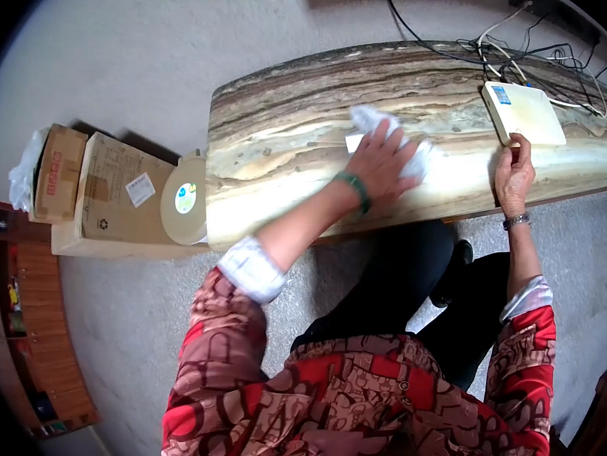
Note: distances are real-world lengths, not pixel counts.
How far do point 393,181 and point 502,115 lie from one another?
0.859 ft

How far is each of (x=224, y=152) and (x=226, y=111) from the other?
10.3cm

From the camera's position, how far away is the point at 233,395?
0.143m

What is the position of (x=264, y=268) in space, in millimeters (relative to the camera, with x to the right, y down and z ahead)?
(-43, 45, 253)

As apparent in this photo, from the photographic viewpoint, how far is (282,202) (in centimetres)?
38.6

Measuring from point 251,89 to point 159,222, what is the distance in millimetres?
499

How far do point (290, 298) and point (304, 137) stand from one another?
60.1 cm

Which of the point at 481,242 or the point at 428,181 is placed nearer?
the point at 428,181

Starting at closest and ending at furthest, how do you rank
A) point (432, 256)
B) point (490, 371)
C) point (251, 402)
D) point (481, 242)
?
point (251, 402)
point (490, 371)
point (432, 256)
point (481, 242)

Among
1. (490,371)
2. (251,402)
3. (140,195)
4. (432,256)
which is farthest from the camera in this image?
(140,195)

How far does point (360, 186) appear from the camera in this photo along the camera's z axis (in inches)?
11.23

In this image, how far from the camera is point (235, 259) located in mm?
258

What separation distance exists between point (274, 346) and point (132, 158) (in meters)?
0.835

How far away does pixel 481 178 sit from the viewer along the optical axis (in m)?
0.299

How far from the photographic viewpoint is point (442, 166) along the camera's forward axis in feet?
1.044

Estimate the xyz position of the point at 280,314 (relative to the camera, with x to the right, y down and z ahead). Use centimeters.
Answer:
(-9.0, 32.3, 83.7)

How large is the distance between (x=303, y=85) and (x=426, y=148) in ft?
0.883

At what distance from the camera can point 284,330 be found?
82.3cm

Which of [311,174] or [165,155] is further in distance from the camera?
[165,155]

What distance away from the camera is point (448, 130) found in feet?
1.056

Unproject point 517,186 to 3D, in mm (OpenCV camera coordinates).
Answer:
(315, -62, 234)

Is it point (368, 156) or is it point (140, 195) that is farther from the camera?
point (140, 195)

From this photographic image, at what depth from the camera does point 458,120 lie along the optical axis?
317 millimetres
